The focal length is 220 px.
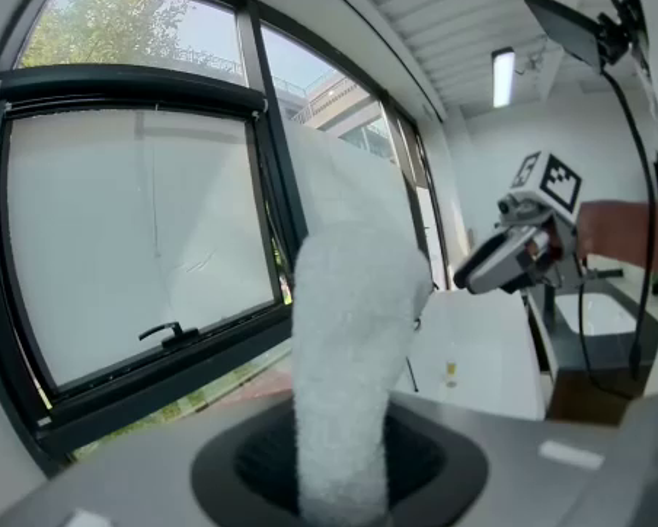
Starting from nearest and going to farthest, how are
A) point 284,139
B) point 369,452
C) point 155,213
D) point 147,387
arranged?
point 369,452 < point 147,387 < point 155,213 < point 284,139

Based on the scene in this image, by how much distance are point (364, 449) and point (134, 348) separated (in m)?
0.63

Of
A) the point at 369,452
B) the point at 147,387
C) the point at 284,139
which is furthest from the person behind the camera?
the point at 284,139

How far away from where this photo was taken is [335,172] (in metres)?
1.10

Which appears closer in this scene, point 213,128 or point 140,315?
point 140,315

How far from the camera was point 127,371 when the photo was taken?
332mm

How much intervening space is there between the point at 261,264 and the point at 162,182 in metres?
0.42

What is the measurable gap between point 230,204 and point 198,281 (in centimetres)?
28.4

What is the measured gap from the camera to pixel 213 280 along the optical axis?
626mm

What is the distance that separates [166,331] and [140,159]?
1.600ft

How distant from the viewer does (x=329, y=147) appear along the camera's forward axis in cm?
108.9

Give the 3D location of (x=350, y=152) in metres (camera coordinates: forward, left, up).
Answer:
(1.247, -0.128, 0.669)

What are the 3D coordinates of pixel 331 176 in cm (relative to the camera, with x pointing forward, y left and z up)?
(106.9, -1.2, 43.6)

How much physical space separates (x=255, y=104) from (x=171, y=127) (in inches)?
12.16

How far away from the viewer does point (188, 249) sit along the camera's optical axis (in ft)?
1.88

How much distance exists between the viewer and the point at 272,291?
801 millimetres

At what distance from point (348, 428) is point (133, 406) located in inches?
20.70

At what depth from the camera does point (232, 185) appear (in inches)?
27.89

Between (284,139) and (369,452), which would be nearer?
(369,452)

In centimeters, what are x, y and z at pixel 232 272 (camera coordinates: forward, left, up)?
(68.3, 31.8, -2.9)

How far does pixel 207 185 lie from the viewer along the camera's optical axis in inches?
25.03

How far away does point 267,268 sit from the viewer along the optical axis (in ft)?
2.60

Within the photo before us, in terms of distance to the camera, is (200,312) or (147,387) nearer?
(147,387)
